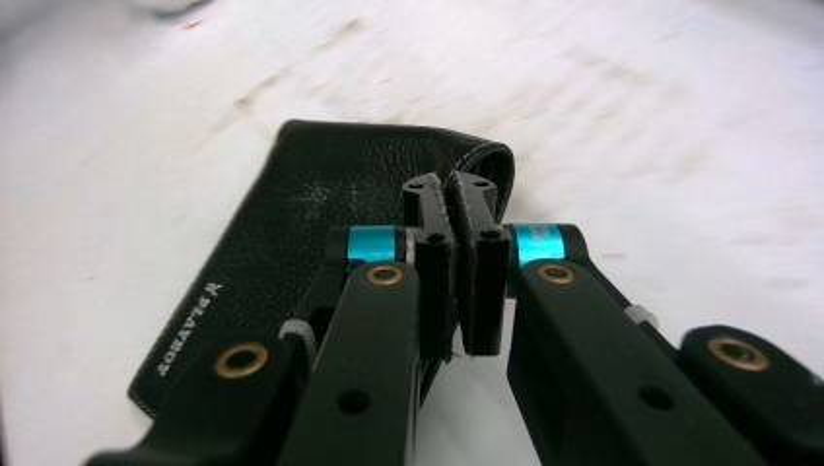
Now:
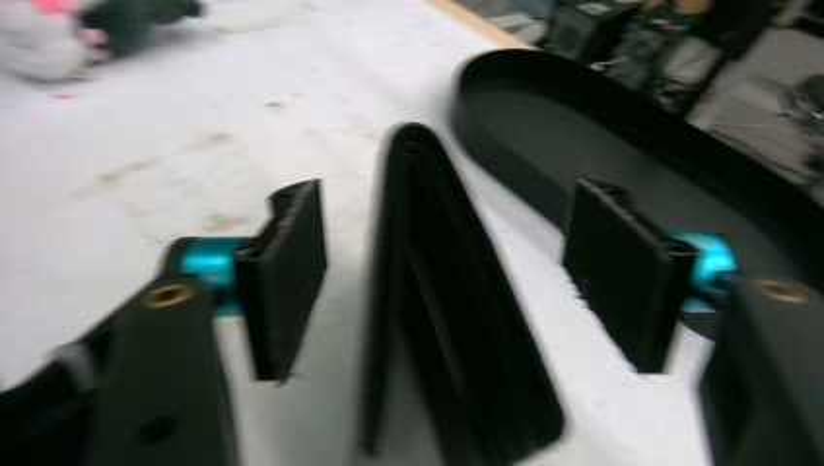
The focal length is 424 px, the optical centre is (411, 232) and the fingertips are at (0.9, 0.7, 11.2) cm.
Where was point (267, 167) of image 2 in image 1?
[413, 50]
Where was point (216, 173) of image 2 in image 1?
[355, 71]
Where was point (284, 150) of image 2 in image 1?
[432, 22]
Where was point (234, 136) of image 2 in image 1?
[367, 20]
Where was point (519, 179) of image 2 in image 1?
out of view
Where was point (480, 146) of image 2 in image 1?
out of view
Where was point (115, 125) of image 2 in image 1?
[242, 41]
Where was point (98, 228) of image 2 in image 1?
[242, 160]
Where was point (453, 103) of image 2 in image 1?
out of view
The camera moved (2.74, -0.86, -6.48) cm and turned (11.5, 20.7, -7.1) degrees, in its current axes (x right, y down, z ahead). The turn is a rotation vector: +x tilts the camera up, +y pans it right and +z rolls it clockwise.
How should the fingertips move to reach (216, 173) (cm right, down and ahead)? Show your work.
In image 1: (355, 71)
Lens distortion: small
With the camera's turn undone = (355, 71) rotated by (-11.5, -20.7, 7.1) degrees = (210, 135)
Shift in y = 135 − 173 = -38 px
Pixels from centre = 135 − 232 = -97 px
Depth = (focal length × move down − pixels from centre × move ahead) / shift = (424 × (-0.86) − (-97) × (-6.48)) / (-38) = (-364.64 − 628.56) / (-38) = -993.2 / (-38) = 26.1 cm
Right of the camera = (x − centre x) × depth / focal length = (216 − 411) × 26.1 / 424 = -12.0 cm
Down from the camera = (y − centre y) × depth / focal length = (173 − 232) × 26.1 / 424 = -3.6 cm
From the fingertips = (right, down, depth) − fingertips = (-12.0, -3.6, 26.1) − (0.9, 0.7, 11.2) = (-12.9, -4.3, 14.9) cm
Would closing now pinch that exact spot? no
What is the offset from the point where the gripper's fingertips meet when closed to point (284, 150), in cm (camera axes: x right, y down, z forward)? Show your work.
In image 1: (432, 22)
Lens distortion: small
With the camera's turn undone = (432, 22) rotated by (-11.5, -20.7, 7.1) degrees = (299, 109)
Shift in y = 109 − 150 = -41 px
Pixels from centre = 109 − 232 = -123 px
Depth = (focal length × move down − pixels from centre × move ahead) / shift = (424 × (-0.86) − (-123) × (-6.48)) / (-41) = (-364.64 − 797.04) / (-41) = -1161.68 / (-41) = 28.3 cm
Right of the camera = (x − centre x) × depth / focal length = (284 − 411) × 28.3 / 424 = -8.5 cm
Down from the camera = (y − centre y) × depth / focal length = (150 − 232) × 28.3 / 424 = -5.5 cm
From the fingertips = (right, down, depth) − fingertips = (-8.5, -5.5, 28.3) − (0.9, 0.7, 11.2) = (-9.4, -6.2, 17.1) cm
Would closing now pinch that exact spot? no
